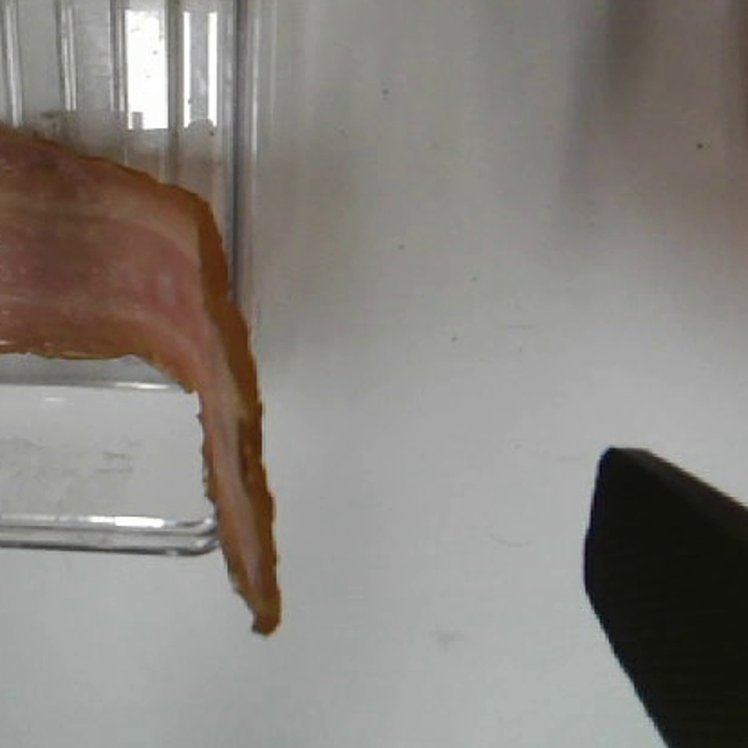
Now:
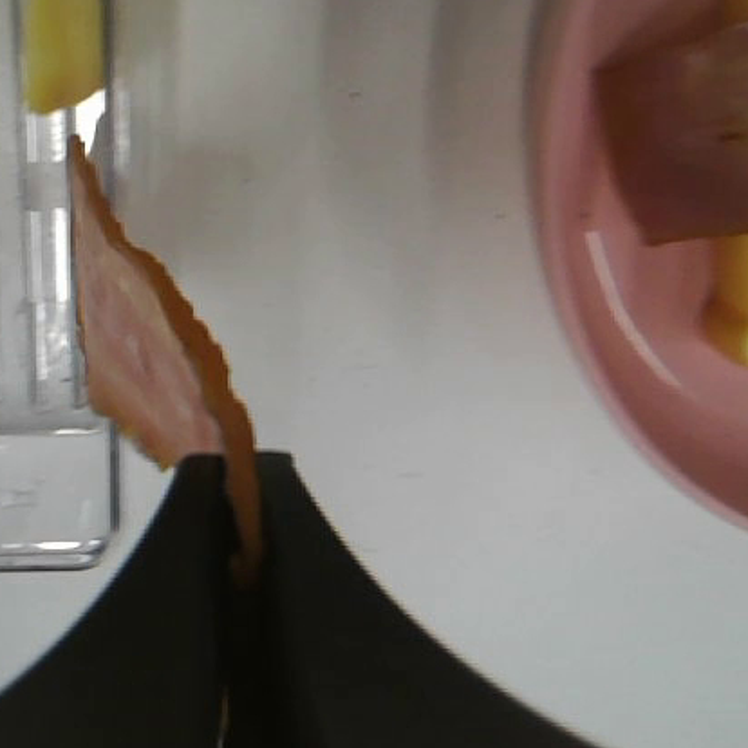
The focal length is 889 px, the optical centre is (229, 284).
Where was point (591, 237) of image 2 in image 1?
out of view
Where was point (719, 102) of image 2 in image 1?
out of view
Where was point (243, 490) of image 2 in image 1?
on the gripper
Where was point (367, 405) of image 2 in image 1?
[514, 366]
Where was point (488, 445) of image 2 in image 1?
[657, 418]
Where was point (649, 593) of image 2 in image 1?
out of view
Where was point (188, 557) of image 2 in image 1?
on the gripper
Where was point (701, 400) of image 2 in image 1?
out of view
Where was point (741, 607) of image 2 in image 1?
out of view
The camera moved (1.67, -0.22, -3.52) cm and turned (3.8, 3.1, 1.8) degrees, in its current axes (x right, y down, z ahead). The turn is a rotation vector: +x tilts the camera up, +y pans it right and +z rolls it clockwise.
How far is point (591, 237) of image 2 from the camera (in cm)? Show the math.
Same point in image 1: out of view, so can't triangulate
Depth ≈ 20.5 cm
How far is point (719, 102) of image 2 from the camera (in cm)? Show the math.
Same point in image 1: out of view, so can't triangulate
Depth ≈ 18.0 cm
